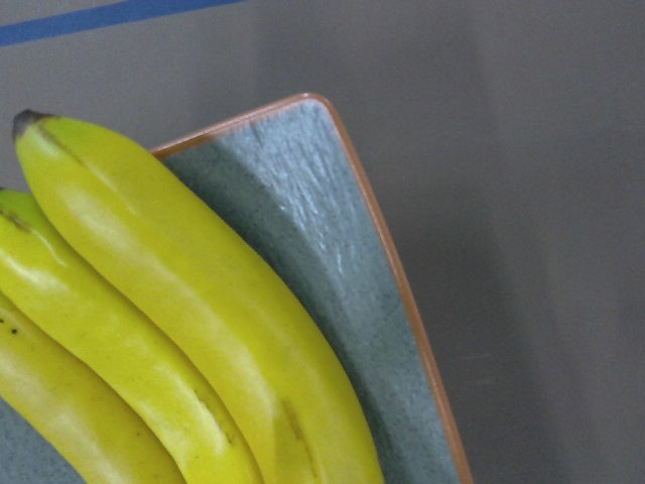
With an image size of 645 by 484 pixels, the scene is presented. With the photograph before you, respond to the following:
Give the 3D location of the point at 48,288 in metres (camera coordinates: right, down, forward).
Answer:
(-0.077, 0.013, 0.131)

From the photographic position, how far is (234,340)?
0.399 feet

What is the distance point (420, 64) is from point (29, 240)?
169 millimetres

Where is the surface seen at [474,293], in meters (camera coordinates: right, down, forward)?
(0.070, 0.023, 0.215)

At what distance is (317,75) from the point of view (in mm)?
218

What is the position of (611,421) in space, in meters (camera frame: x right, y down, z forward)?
(0.130, 0.080, 0.210)

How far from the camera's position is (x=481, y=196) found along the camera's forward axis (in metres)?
0.21

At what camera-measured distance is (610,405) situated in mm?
209

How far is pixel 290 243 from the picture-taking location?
0.477 ft

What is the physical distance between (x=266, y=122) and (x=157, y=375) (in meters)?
0.08

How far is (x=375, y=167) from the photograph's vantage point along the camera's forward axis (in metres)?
0.22

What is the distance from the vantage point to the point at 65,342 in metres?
0.14

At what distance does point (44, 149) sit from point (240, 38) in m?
0.13

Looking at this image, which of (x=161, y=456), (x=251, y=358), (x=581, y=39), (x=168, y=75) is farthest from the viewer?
(x=168, y=75)

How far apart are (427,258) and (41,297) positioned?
155 mm

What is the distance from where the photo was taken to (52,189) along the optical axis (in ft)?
0.41

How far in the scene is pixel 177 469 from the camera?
141mm

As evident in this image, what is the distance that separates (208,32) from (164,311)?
0.16 m

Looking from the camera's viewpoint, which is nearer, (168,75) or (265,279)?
(265,279)

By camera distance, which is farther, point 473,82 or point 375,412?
point 473,82

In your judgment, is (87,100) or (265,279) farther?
(87,100)

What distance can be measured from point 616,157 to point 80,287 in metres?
0.21

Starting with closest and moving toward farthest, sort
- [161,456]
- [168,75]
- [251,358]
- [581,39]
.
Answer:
[251,358], [161,456], [581,39], [168,75]
